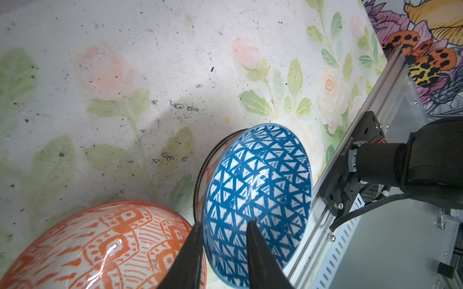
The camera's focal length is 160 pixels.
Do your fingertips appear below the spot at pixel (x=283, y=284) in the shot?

No.

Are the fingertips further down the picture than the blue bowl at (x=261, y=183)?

Yes.

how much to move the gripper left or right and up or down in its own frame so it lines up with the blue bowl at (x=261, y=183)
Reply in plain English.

The alignment correction needed for the blue bowl at (x=261, y=183) in the gripper's own frame is 40 millimetres to the right and 30 millimetres down.

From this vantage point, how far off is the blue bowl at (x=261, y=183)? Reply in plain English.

From where the picture was taken, the blue bowl at (x=261, y=183) is about 175 millimetres away.

